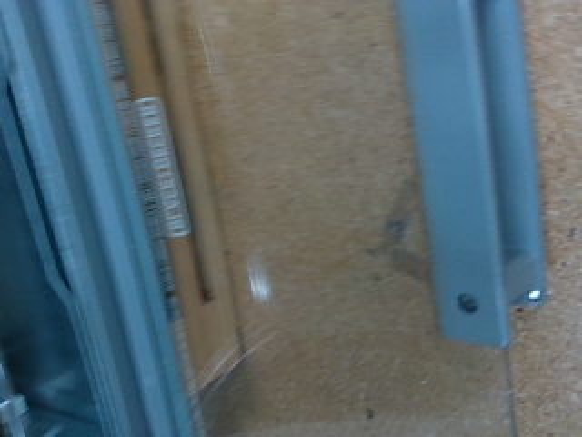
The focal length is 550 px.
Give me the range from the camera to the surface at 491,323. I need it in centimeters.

The distance between the lens and the surface at 491,323 is 17.7 centimetres.

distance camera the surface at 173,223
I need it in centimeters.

The surface at 173,223 appears at a camera distance of 25.2 centimetres.

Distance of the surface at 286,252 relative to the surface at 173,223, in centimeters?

The straight-line distance between the surface at 173,223 and the surface at 286,252 is 6.8 centimetres.

